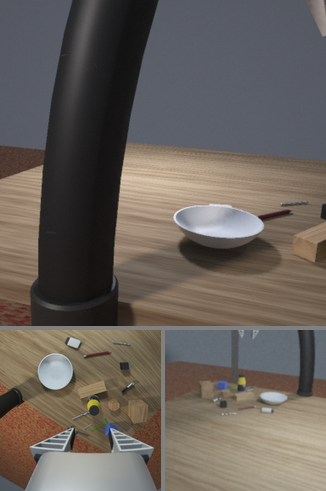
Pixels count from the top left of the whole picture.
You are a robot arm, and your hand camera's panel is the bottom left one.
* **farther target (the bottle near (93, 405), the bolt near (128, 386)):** bolt
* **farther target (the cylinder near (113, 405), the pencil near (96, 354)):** cylinder
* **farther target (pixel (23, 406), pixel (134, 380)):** pixel (23, 406)
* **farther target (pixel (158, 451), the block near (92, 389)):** pixel (158, 451)
